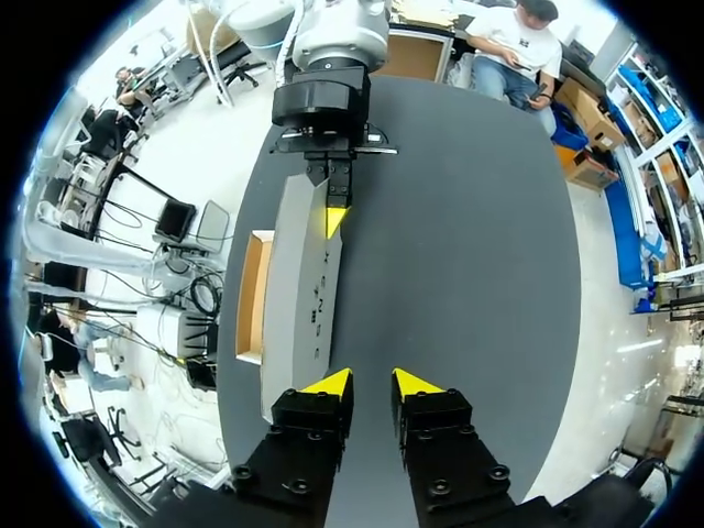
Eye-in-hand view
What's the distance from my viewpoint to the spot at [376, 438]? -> roughly 0.315 m
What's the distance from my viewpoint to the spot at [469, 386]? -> roughly 0.324 m
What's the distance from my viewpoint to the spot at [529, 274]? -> roughly 0.347 m
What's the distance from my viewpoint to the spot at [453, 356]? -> roughly 0.331 m
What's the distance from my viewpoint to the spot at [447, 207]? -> roughly 0.364 m
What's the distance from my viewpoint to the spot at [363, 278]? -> roughly 0.349 m
